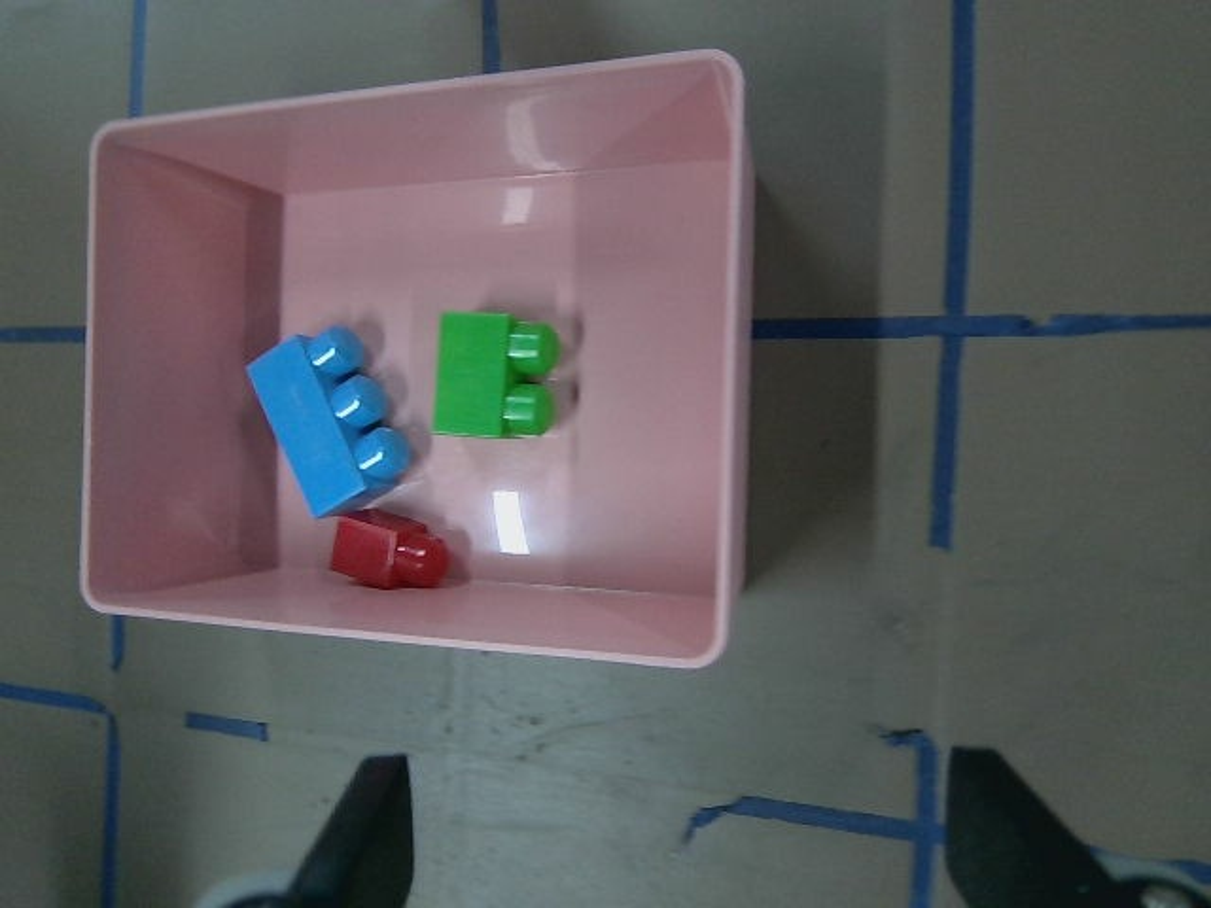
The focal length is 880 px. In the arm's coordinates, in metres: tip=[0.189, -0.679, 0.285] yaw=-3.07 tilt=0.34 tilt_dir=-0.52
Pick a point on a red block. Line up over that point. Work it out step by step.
Red block: pixel (385, 549)
Going straight down, the gripper lands at: (803, 610)
Offset right in the picture ~ -0.212 m
Offset up in the picture ~ 0.033 m
Picture right, in the arm's axes = (cos(yaw), sin(yaw)) = (cos(-3.07), sin(-3.07)) = (-0.997, -0.072)
Picture up, in the arm's axes = (-sin(yaw), cos(yaw)) = (0.072, -0.997)
Move = offset right * picture right + offset up * picture up = -0.212 * (-0.997, -0.072) + 0.033 * (0.072, -0.997) = (0.214, -0.018) m
New position = tip + move = (0.189, -0.679) + (0.214, -0.018) = (0.403, -0.697) m
Distance to move = sqrt(0.214**2 + (-0.018)**2) = 0.215 m
Lined up before moving (within 0.02 m)? 0.215 >= 0.02, so no
